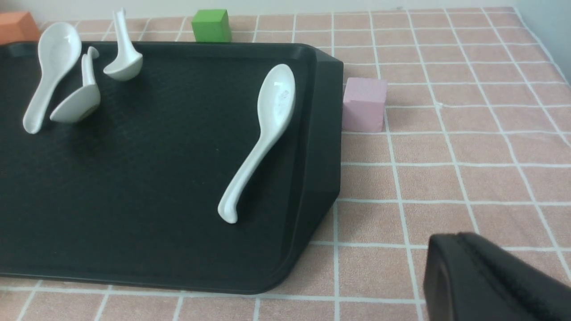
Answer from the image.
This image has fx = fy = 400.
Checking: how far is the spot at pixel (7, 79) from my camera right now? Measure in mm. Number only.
446

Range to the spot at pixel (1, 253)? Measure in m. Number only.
0.279

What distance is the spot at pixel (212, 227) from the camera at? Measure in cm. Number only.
28.6

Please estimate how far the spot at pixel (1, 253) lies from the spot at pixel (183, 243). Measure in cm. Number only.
12.7

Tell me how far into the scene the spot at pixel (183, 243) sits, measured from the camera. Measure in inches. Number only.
10.9

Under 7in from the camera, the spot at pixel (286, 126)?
No.

